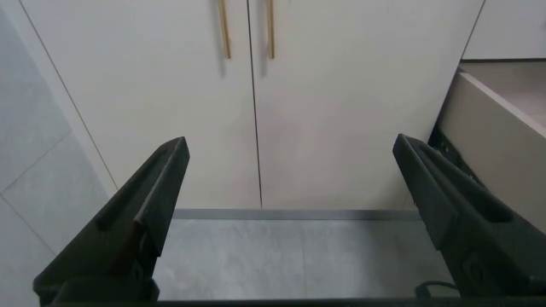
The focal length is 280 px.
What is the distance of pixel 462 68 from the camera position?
526 mm

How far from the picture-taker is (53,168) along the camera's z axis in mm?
560

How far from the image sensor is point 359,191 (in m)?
0.72

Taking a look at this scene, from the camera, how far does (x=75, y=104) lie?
56.8 centimetres

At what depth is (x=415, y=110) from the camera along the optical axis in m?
0.56

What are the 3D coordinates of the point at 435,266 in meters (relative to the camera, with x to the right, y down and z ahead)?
(0.438, 0.297, 0.741)

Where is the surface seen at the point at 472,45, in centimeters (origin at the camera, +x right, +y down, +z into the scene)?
(34.7, -19.1, 47.9)

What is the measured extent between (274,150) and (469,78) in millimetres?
402

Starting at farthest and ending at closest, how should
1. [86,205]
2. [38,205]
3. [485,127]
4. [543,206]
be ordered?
[86,205] → [38,205] → [485,127] → [543,206]

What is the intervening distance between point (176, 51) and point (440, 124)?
21.74 inches

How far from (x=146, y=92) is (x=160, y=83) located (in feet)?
0.13

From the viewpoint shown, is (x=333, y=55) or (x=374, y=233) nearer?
(x=333, y=55)

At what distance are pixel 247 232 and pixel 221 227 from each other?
8.5 centimetres

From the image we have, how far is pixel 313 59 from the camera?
502 millimetres

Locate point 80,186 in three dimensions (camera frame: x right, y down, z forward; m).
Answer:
(-0.441, 0.070, 0.638)

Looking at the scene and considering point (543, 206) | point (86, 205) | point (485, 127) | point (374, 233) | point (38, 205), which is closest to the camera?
point (543, 206)

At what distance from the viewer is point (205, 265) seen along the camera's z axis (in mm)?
767

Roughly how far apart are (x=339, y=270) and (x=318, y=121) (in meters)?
0.42

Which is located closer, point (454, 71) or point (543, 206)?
point (543, 206)

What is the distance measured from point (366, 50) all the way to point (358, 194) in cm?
37.6

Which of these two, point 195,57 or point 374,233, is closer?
point 195,57

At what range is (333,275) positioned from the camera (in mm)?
733

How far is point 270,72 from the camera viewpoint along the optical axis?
20.49 inches
